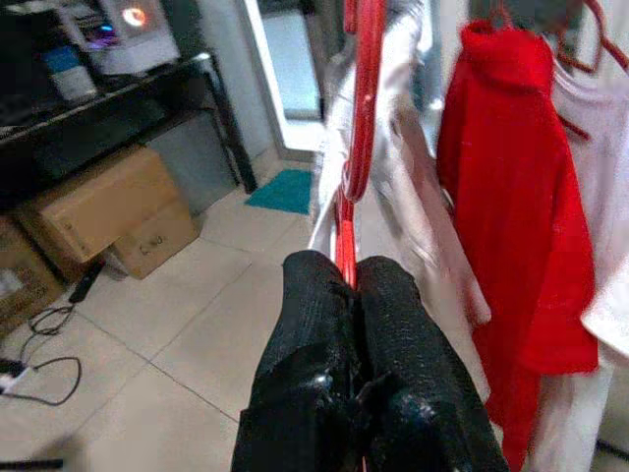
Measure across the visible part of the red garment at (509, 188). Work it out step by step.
Actual span ≈ 37.3 cm
Edge pixels: (476, 21), (547, 373)
Span in the image = √((547 − 476)² + (373 − 21)²) = 359 px
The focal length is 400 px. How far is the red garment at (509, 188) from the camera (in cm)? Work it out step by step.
Depth = focal length × actual span / span in the image = 400 × 37.3 / 359 = 41.6 cm
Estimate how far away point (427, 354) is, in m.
0.06
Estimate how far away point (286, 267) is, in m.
0.10
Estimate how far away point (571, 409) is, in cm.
47.5
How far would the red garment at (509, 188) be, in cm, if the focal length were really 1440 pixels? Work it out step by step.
Depth = focal length × actual span / span in the image = 1440 × 37.3 / 359 = 149.6 cm
